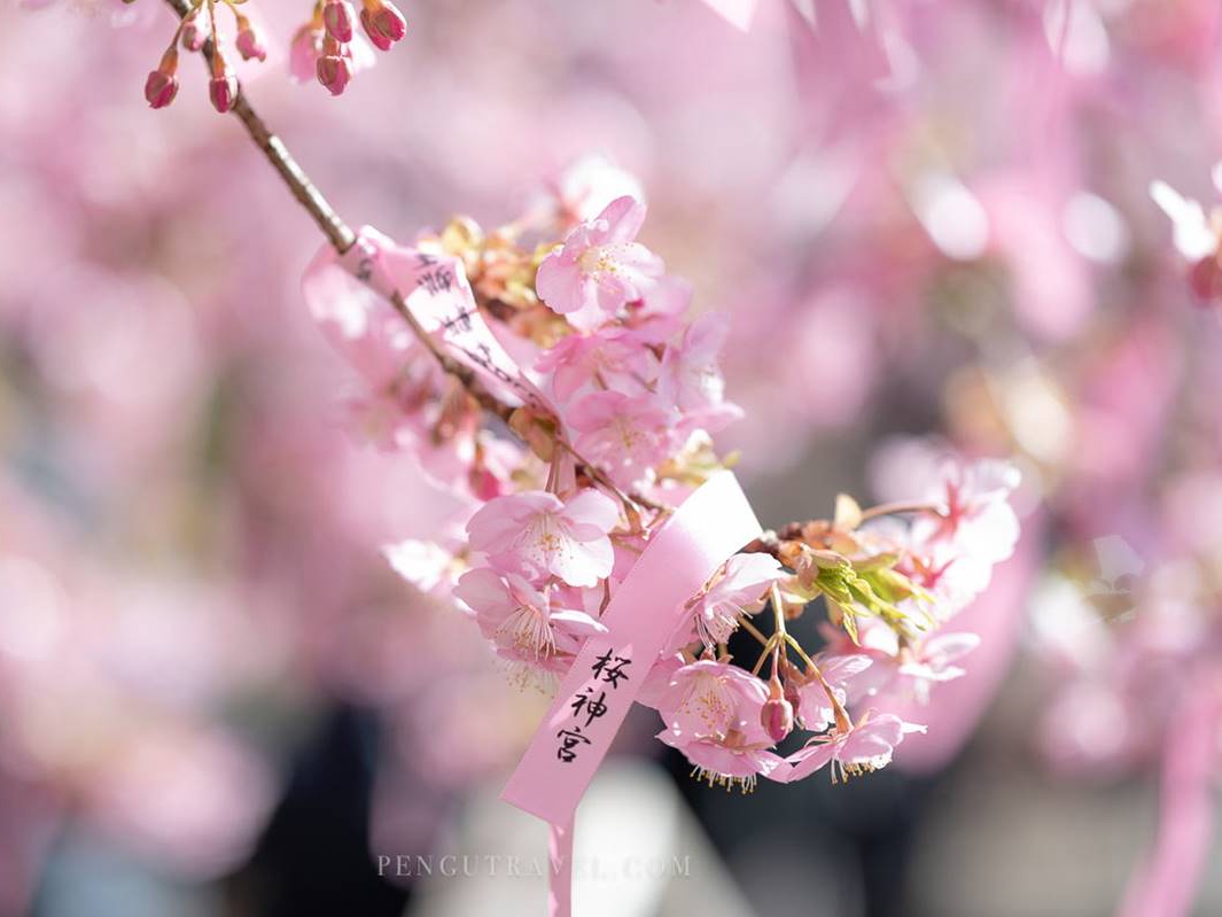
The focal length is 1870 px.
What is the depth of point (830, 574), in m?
0.411
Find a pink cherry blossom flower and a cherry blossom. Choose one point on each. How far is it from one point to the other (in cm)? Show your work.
Pink cherry blossom flower: at (524, 620), depth ≈ 40.8 cm
Cherry blossom: at (547, 536), depth ≈ 40.3 cm
Offset in the image plane ≈ 1.9 cm
Depth offset = 40.8 - 40.3 = 0.5 cm
Distance = √(offset in the image plane² + depth offset²) = √(1.9² + 0.5²) = 2.0 cm
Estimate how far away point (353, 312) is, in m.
0.486
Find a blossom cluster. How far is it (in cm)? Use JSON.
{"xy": [636, 478], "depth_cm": 43.0}
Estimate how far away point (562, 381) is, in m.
0.425
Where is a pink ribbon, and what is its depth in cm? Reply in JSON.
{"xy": [624, 666], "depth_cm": 40.3}
